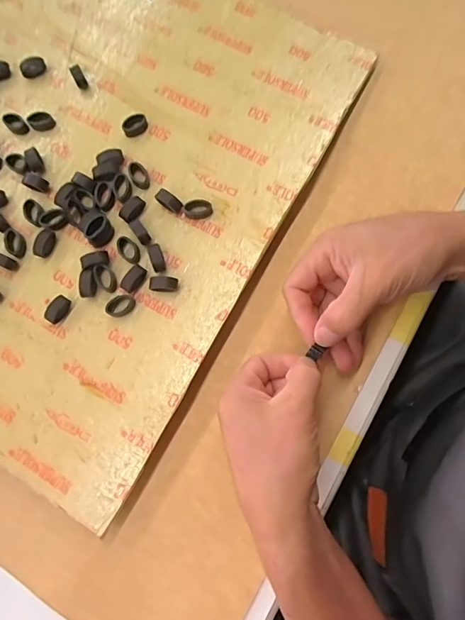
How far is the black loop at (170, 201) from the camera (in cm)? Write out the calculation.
Endpoints: (157, 192), (181, 211)
Actual span ≈ 2.5 cm
Span in the image = √((181 - 157)² + (211 - 192)²) = 31 px
Focal length ≈ 440 px
Depth = focal length · actual span / span in the image = 440 · 2.5 / 31 = 35.5 cm
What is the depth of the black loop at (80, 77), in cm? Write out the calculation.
Endpoints: (73, 65), (85, 90)
Actual span ≈ 2.5 cm
Span in the image = √((85 - 73)² + (90 - 65)²) = 28 px
Depth = focal length · actual span / span in the image = 440 · 2.5 / 28 = 39.3 cm
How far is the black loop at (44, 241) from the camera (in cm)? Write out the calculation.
Endpoints: (50, 229), (38, 257)
Actual span ≈ 2.4 cm
Span in the image = √((50 - 38)² + (257 - 229)²) = 30 px
Depth = focal length · actual span / span in the image = 440 · 2.4 / 30 = 35.2 cm
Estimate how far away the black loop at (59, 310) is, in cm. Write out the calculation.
Endpoints: (66, 298), (49, 322)
Actual span ≈ 2.3 cm
Span in the image = √((66 - 49)² + (322 - 298)²) = 29 px
Depth = focal length · actual span / span in the image = 440 · 2.3 / 29 = 34.9 cm
